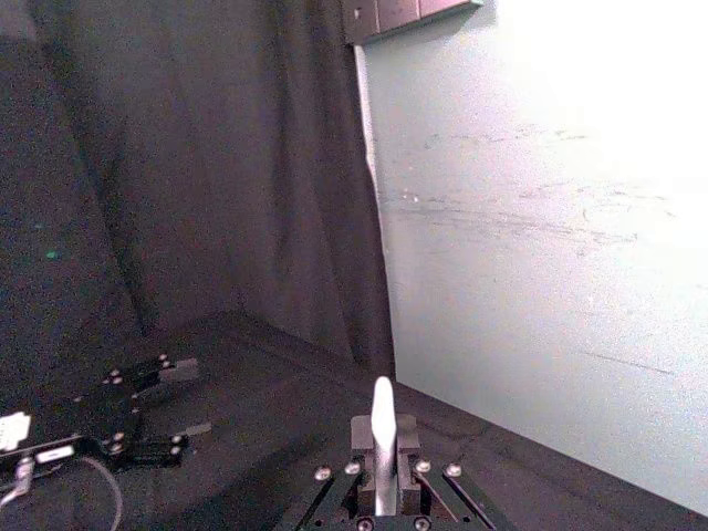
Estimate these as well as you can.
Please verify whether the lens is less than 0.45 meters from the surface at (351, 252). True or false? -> false
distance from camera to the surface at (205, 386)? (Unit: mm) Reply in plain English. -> The surface at (205, 386) sits 607 millimeters from the camera.
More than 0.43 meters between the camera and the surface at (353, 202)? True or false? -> true
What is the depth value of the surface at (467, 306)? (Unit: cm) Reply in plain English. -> Seen from the camera, the surface at (467, 306) lies at a depth of 82.1 centimeters.
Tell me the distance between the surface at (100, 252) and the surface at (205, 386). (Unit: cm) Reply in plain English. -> The actual distance between the surface at (100, 252) and the surface at (205, 386) is close to 31.0 centimeters.
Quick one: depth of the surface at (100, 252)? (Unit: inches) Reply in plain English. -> Relative to the camera, the surface at (100, 252) sits at a depth of 28.4 inches.
